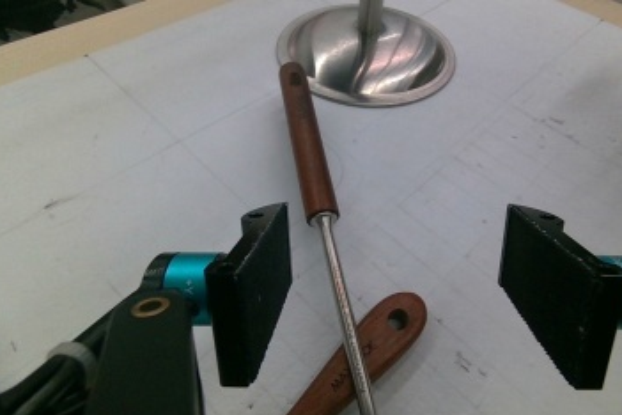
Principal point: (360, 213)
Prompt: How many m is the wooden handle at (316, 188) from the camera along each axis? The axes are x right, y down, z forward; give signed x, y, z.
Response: [-0.022, -0.012, 0.195]

